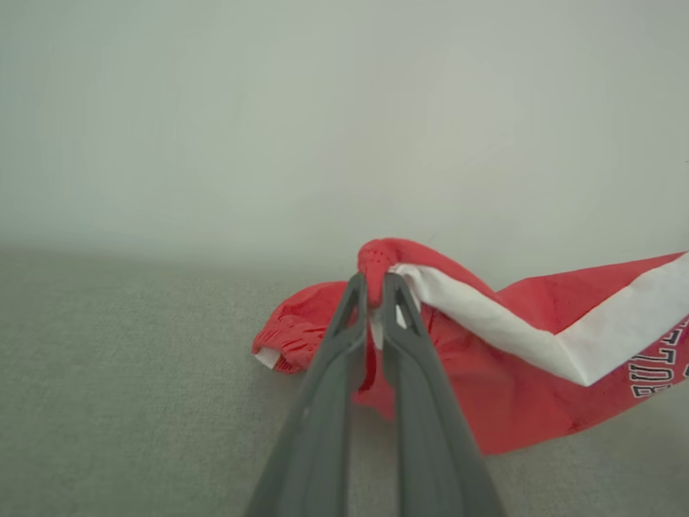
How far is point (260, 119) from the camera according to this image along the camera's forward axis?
35.1 cm

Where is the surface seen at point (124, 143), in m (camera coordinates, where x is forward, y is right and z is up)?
(0.344, -0.210, 0.110)

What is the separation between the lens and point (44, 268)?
290 mm

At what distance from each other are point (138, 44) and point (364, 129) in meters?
0.215

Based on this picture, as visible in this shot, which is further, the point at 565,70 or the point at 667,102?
the point at 667,102

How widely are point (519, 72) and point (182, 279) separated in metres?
0.399

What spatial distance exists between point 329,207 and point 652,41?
42.4cm

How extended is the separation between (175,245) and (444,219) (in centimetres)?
33.3

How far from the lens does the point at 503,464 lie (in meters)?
0.223

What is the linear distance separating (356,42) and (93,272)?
30.4 cm

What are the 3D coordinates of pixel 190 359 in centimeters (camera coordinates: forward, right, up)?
(24.3, -10.2, -6.7)

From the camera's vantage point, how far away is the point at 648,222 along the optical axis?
0.537m

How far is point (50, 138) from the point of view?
0.331m

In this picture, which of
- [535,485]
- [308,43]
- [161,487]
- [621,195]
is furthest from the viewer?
[621,195]

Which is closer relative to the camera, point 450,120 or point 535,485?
point 535,485

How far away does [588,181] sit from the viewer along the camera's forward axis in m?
0.467

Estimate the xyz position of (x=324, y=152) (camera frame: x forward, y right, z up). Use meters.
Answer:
(0.381, -0.022, 0.115)

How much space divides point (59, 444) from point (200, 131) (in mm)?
273

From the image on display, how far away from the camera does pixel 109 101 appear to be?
320 mm

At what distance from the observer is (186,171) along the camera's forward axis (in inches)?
14.57

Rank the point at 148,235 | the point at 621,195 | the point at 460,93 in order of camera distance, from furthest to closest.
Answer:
the point at 621,195 > the point at 148,235 > the point at 460,93

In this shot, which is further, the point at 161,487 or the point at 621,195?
the point at 621,195

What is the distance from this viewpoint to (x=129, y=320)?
259 millimetres
